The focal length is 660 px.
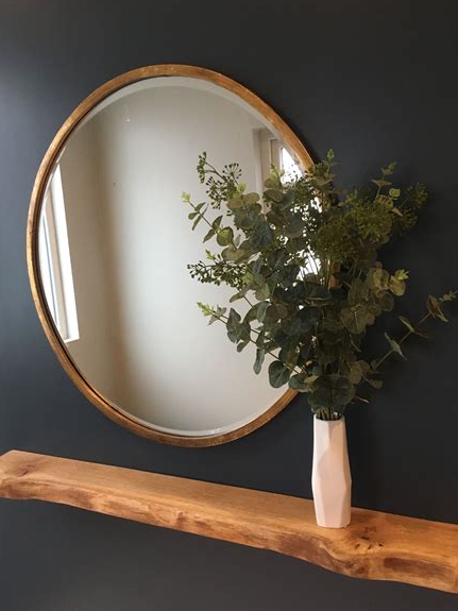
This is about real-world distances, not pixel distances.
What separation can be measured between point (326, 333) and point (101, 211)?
2.20ft

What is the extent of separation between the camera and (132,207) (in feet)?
4.99

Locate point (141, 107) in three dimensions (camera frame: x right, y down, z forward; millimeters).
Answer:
(-195, -441, 1481)

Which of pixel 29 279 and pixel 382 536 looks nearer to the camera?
pixel 382 536

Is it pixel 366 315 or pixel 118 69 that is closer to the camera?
pixel 366 315

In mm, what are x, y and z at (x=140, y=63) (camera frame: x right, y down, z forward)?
(-198, -543, 1487)

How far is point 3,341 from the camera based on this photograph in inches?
71.9

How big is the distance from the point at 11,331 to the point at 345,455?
101 centimetres

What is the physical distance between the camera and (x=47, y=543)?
6.10 feet

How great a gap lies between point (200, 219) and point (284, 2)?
0.45 meters

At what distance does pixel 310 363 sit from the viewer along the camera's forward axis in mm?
1234

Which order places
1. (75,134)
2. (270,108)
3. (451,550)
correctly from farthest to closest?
1. (75,134)
2. (270,108)
3. (451,550)

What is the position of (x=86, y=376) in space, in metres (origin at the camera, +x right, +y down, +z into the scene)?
(-0.35, 0.18, 1.64)

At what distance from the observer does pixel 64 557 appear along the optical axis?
183cm

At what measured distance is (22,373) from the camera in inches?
70.9

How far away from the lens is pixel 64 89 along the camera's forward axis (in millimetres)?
1613

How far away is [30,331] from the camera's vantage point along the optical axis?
5.79ft

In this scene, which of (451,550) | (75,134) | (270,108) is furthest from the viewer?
(75,134)

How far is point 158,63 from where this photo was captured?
4.79 feet

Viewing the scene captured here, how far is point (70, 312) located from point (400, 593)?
0.99 m

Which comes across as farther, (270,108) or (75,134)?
(75,134)

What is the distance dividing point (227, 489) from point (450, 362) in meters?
0.55

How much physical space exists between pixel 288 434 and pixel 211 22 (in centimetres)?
88
